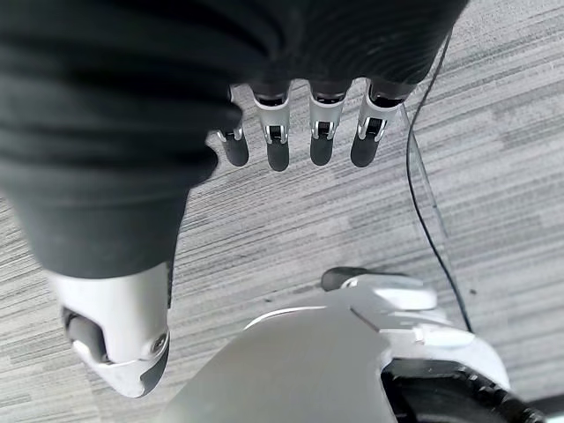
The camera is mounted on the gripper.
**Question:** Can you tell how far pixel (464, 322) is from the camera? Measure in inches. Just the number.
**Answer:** 21.4

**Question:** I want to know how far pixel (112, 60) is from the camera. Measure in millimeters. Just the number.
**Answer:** 45

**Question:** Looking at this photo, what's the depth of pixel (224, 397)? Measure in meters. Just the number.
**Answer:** 0.124

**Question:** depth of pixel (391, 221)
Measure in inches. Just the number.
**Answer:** 22.7

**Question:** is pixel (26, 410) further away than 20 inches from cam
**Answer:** Yes

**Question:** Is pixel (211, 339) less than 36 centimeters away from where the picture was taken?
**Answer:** No

